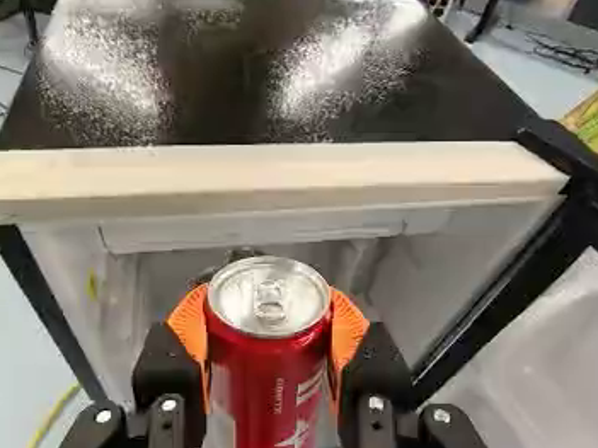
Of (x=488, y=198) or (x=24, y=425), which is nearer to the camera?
(x=488, y=198)

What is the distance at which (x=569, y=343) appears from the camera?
1.160 ft

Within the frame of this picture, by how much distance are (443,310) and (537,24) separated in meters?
3.204

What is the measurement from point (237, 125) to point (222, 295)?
186 millimetres

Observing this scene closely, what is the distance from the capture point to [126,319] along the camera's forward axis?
1.735 ft

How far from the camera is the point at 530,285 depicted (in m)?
0.397

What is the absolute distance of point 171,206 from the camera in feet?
0.882

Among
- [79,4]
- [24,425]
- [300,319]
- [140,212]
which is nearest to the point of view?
[300,319]

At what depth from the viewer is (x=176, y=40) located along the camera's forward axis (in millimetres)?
416

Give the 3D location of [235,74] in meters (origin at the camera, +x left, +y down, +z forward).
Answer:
(0.060, -0.139, 0.383)

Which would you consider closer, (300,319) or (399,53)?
(300,319)

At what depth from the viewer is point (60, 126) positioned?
29.0cm

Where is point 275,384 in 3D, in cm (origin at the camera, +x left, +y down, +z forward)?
(1.0, 6.9, 17.1)

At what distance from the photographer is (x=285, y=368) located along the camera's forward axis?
16.6 cm

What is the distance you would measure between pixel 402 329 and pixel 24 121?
53.3 centimetres

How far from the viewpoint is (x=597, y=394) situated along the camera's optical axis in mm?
345

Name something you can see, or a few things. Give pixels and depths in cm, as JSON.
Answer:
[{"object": "fridge", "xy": [271, 176], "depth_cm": 28.7}, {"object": "red can", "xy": [268, 407], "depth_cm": 17.8}]

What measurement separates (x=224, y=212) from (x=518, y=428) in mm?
332
